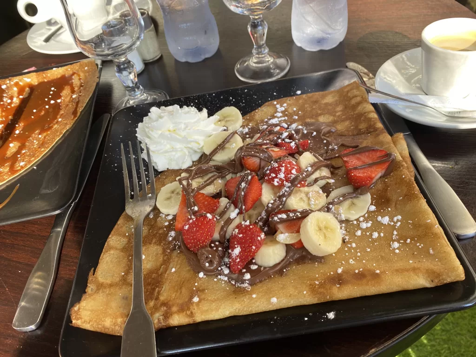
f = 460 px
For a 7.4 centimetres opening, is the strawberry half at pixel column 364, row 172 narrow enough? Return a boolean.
true
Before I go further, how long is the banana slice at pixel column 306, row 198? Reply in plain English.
Measured end to end, the banana slice at pixel column 306, row 198 is approximately 3.1 centimetres.
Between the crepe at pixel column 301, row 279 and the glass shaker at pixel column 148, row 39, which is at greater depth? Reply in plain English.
Looking at the crepe at pixel column 301, row 279 and the glass shaker at pixel column 148, row 39, the one further back is the glass shaker.
